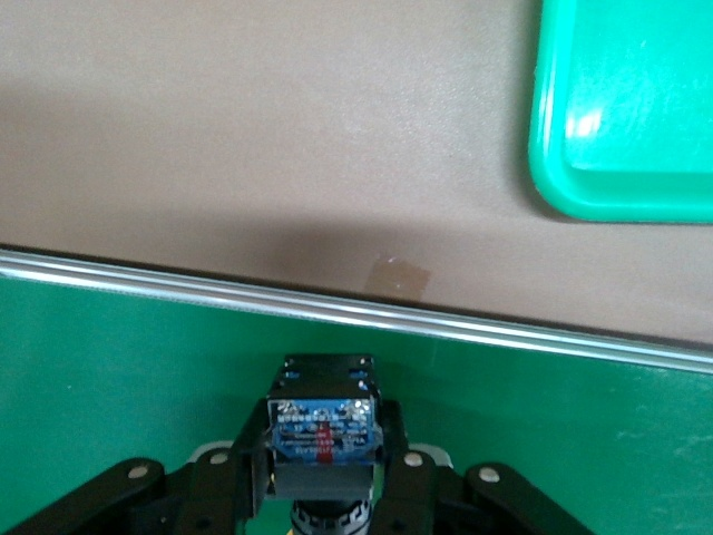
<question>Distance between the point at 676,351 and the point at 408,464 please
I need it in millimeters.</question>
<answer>120 mm.</answer>
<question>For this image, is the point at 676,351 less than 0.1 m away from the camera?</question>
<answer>No.</answer>
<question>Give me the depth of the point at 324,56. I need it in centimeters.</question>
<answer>20.4 cm.</answer>
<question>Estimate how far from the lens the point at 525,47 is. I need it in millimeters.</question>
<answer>194 mm.</answer>
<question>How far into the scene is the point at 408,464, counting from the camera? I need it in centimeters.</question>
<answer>11.3 cm.</answer>
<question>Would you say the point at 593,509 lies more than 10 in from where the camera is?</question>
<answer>No.</answer>
